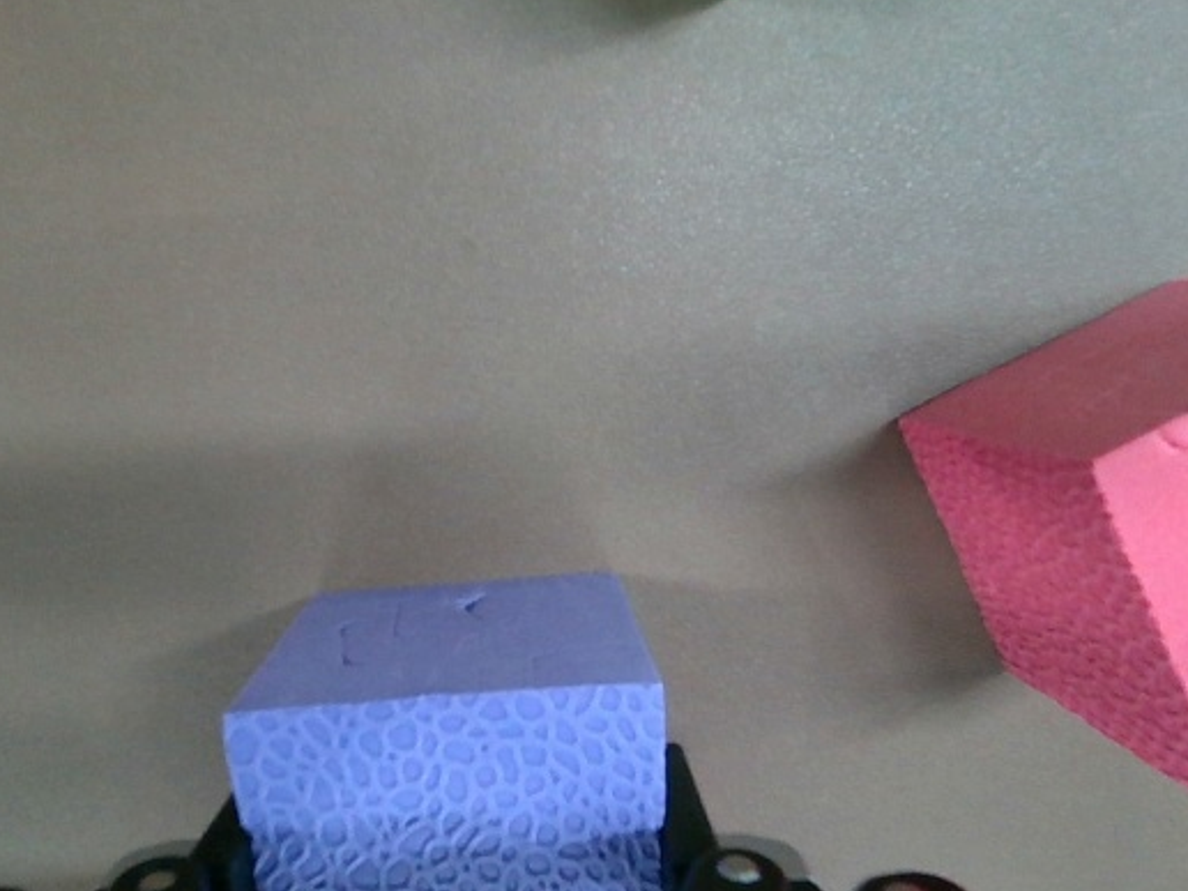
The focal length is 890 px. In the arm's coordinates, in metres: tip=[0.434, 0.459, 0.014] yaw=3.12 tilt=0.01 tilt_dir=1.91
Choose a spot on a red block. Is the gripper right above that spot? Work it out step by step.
Red block: pixel (1090, 470)
Where the gripper would land: (471, 781)
Gap right in the image: about 0.086 m
Gap up in the image: about 0.062 m
Image right, in the arm's axes = (cos(yaw), sin(yaw)) = (cos(3.12), sin(3.12)) = (-1.000, 0.022)
Image up, in the arm's axes = (-sin(yaw), cos(yaw)) = (-0.022, -1.000)
Move = gap right * image right + gap up * image up = 0.086 * (-1.000, 0.022) + 0.062 * (-0.022, -1.000) = (-0.087, -0.060) m
New position = tip + move = (0.434, 0.459) + (-0.087, -0.060) = (0.347, 0.399) m
Length of the move = sqrt((-0.087)^2 + (-0.060)^2) = 0.106 m
Lined up (within 0.02 m)? 0.106 >= 0.02, so no
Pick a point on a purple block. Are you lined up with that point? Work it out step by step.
Purple block: pixel (445, 751)
Where the gripper would land: (471, 781)
Gap right in the image: about -0.001 m
Gap up in the image: about 0.025 m
Image right, in the arm's axes = (cos(yaw), sin(yaw)) = (cos(3.12), sin(3.12)) = (-1.000, 0.022)
Image up, in the arm's axes = (-sin(yaw), cos(yaw)) = (-0.022, -1.000)
Move = gap right * image right + gap up * image up = -0.001 * (-1.000, 0.022) + 0.025 * (-0.022, -1.000) = (0.000, -0.025) m
New position = tip + move = (0.434, 0.459) + (0.000, -0.025) = (0.434, 0.434) m
Length of the move = sqrt(0.000^2 + (-0.025)^2) = 0.025 m
Lined up (within 0.02 m)? 0.025 >= 0.02, so no
